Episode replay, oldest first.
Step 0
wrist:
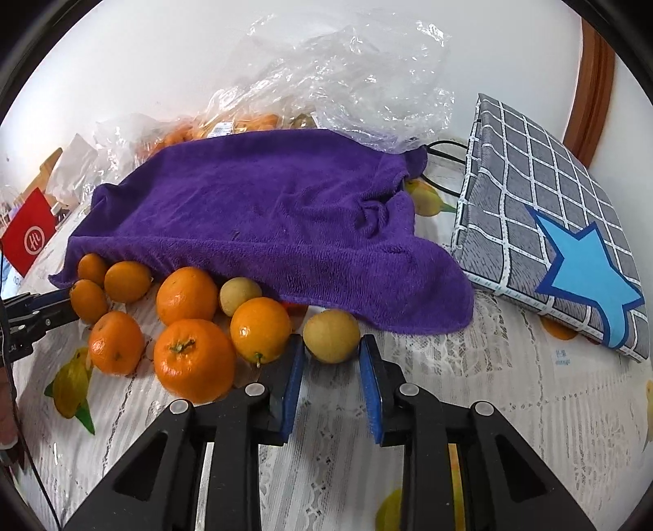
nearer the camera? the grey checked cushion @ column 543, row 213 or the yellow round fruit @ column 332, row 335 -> the yellow round fruit
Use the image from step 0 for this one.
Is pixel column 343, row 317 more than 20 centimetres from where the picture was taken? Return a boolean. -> false
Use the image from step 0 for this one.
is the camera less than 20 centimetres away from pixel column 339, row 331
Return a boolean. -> true
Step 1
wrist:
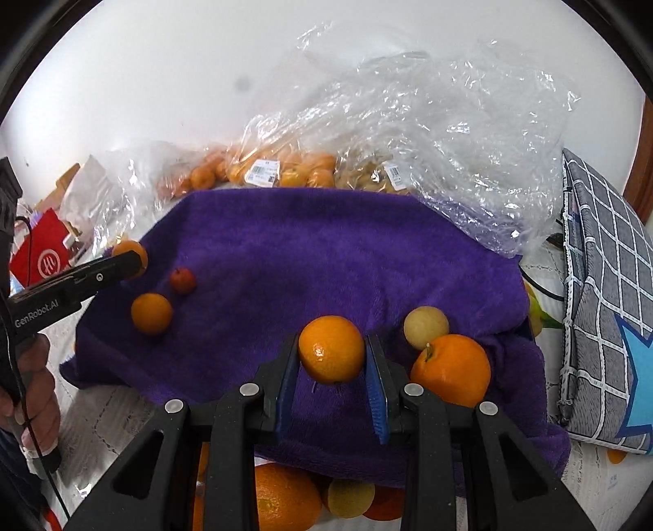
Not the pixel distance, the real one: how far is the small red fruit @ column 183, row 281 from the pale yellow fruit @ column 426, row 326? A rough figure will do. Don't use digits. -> eighteen centimetres
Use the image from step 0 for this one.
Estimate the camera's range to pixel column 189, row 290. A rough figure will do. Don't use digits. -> twelve centimetres
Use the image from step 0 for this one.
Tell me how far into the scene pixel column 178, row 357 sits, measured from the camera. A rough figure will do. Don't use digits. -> nine centimetres
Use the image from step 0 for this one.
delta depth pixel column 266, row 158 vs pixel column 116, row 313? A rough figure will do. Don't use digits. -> sixteen centimetres
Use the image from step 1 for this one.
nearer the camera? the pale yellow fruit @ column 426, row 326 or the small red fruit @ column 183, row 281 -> the pale yellow fruit
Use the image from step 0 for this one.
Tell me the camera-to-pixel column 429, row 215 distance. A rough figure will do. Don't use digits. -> twenty centimetres
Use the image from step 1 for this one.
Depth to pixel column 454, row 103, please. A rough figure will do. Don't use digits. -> eighteen centimetres
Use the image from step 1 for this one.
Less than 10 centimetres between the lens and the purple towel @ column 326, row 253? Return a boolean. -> false
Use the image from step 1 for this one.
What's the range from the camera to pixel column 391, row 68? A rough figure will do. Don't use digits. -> twenty-three centimetres
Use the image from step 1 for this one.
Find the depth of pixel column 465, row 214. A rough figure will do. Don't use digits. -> seventeen centimetres
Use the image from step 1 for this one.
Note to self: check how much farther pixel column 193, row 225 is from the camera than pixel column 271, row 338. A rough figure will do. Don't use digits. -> nine centimetres
